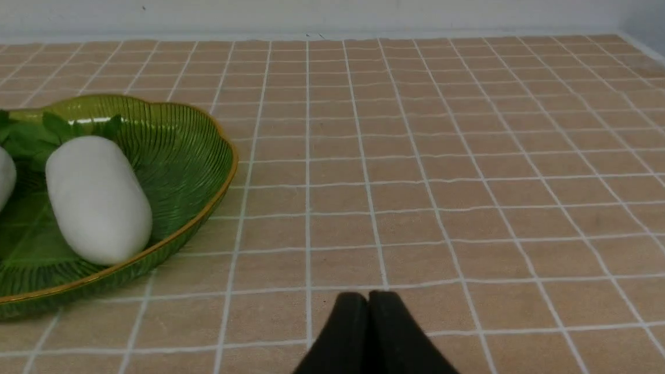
Distance of the point at (177, 165) from the lens?
1: 27.3 inches
2: 16.8 inches
Answer: 2: 16.8 inches
Distance of the radish located at (97, 199) from the lens?
1: 5.2 inches
2: 3.3 inches
3: 8.2 inches
4: 13.1 inches
Answer: 4: 13.1 inches
Distance of the green plate located at (200, 145) from the lens?
1: 31.9 inches
2: 117.8 inches
3: 16.6 inches
4: 61.3 inches
Answer: 3: 16.6 inches
